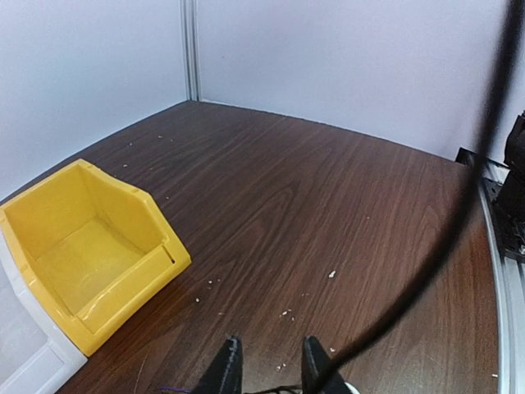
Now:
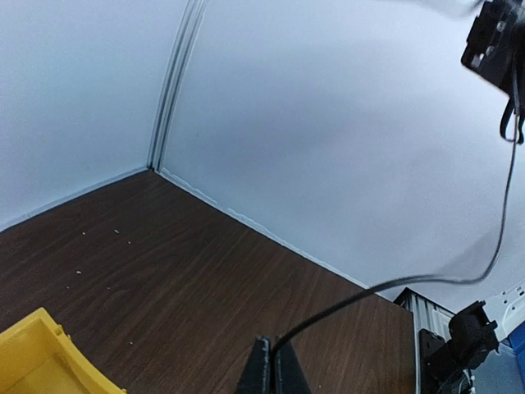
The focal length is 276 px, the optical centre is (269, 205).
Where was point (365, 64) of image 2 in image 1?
out of view
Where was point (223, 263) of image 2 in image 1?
[260, 138]
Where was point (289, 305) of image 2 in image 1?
[329, 158]
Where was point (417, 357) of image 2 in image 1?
[482, 201]
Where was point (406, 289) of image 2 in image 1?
[461, 149]
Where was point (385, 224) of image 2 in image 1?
[414, 80]
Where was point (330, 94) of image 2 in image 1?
out of view
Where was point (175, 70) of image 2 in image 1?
[188, 11]
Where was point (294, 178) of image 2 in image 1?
[316, 61]
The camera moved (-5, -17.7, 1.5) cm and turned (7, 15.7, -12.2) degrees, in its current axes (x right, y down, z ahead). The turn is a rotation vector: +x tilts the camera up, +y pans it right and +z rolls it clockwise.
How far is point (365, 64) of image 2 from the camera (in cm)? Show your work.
In image 1: out of view, so can't triangulate
Depth ~ 44.8 cm
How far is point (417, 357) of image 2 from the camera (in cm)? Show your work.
In image 1: (482, 201)
Lens distortion: too large to triangulate
Depth ~ 40.5 cm
